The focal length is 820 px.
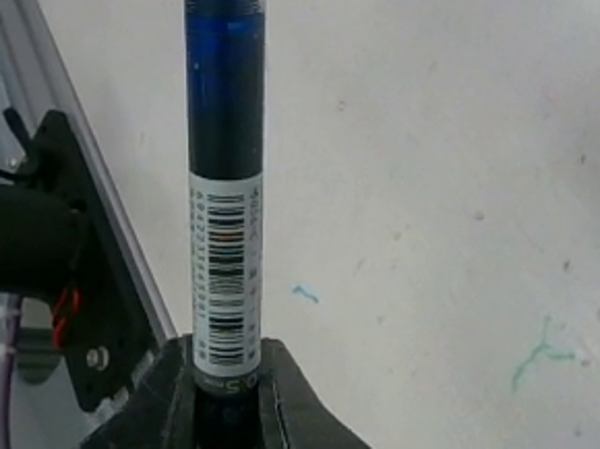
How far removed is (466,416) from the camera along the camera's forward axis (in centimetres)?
27.8

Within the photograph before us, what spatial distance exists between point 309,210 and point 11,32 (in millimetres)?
381

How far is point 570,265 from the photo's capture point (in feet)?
0.849

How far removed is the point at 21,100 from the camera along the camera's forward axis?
1.926 ft

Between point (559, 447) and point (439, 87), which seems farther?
point (439, 87)

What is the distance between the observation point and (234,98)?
97 mm

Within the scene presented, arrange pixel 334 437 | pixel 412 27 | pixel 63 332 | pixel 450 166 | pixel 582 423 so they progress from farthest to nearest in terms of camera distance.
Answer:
pixel 63 332 → pixel 412 27 → pixel 450 166 → pixel 582 423 → pixel 334 437

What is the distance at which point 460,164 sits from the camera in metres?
0.294

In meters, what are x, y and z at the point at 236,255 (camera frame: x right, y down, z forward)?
(-0.008, 0.004, 0.106)

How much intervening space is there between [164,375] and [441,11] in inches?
9.06

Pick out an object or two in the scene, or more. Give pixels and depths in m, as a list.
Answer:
- pen [224, 118]: 0.097 m

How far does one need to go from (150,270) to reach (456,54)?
21.2cm

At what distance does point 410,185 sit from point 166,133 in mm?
179

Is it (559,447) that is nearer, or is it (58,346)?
(559,447)

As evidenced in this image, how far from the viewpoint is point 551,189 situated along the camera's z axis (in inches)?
10.48

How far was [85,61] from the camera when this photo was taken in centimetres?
53.0

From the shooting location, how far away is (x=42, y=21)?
58.9 centimetres

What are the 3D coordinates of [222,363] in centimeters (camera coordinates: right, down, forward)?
(-1.1, 1.9, 11.3)
